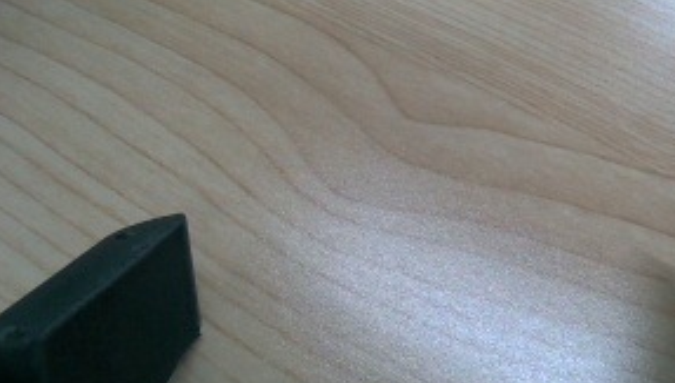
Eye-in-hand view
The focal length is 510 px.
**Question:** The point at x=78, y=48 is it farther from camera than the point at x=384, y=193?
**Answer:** yes

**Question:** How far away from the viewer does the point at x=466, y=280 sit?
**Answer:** 98 mm

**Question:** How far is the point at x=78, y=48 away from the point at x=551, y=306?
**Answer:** 128 mm

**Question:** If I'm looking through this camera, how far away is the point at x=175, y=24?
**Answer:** 138 mm

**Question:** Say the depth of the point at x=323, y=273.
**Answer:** 102 mm

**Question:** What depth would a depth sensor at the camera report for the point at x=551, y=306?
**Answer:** 93 mm

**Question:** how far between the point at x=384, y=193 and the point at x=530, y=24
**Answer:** 61 mm

